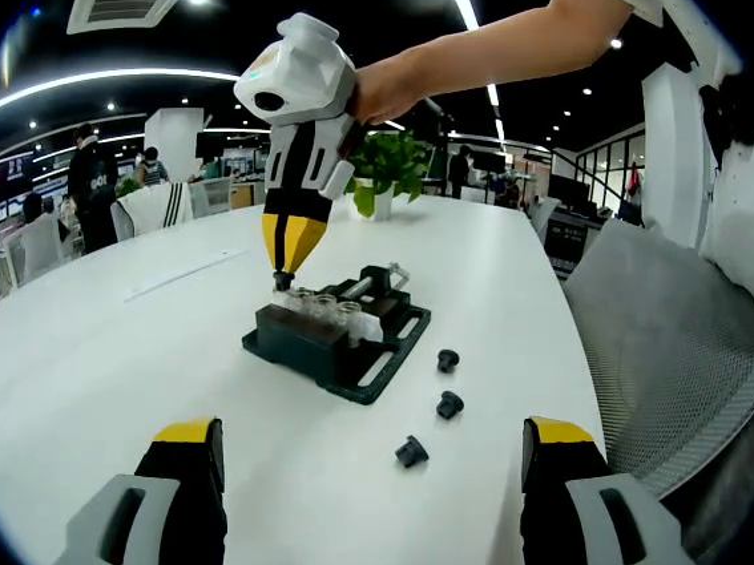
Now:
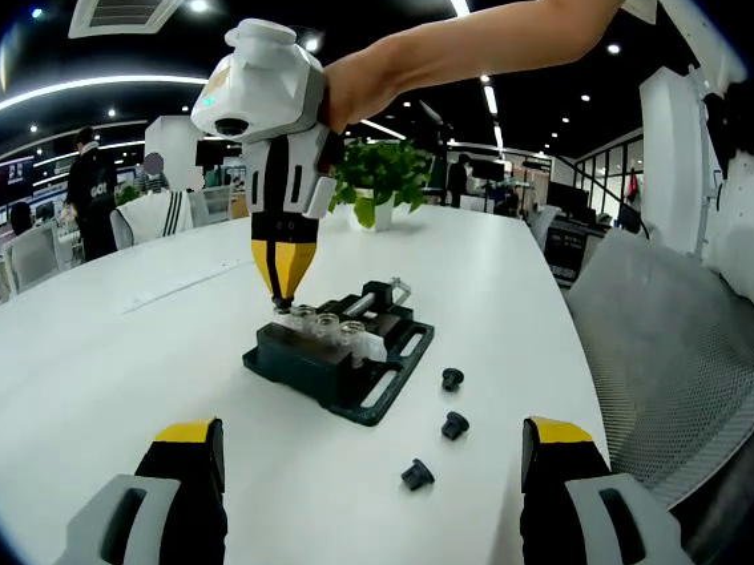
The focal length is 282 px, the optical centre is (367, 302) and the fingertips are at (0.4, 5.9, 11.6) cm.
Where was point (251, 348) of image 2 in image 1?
[251, 331]
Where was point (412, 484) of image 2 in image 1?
[407, 461]
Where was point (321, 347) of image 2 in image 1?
[318, 327]
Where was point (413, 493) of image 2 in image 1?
[407, 470]
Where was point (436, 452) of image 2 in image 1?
[431, 430]
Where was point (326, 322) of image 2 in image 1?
[324, 302]
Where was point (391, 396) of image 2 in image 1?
[387, 376]
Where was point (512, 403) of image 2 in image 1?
[508, 387]
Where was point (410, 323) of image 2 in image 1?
[407, 307]
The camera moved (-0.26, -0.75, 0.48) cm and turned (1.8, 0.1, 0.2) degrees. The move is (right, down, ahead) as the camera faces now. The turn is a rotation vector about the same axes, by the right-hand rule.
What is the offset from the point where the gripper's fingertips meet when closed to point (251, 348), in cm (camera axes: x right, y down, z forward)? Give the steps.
In image 1: (251, 331)
Lens distortion: small
With the camera's turn undone = (251, 331) rotated by (-1.8, -0.1, -0.2) degrees = (250, 340)
Parallax in y = 340 − 348 = -8 px, too small to triangulate
Estimated depth ≈ 25.0 cm
Right of the camera ≈ -11.0 cm
Down from the camera ≈ 4.4 cm
From the fingertips = (right, down, depth) − fingertips = (-11.0, 4.4, 25.0) − (0.4, 5.9, 11.6) = (-11.4, -1.5, 13.4) cm
Between the fingers? no
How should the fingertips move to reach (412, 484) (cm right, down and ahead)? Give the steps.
In image 1: (407, 461)
Lens distortion: too large to triangulate
Estimated depth ≈ 13.2 cm
Right of the camera ≈ 2.5 cm
Down from the camera ≈ 10.2 cm
From the fingertips = (right, down, depth) − fingertips = (2.5, 10.2, 13.2) − (0.4, 5.9, 11.6) = (2.1, 4.3, 1.6) cm
Between the fingers? no
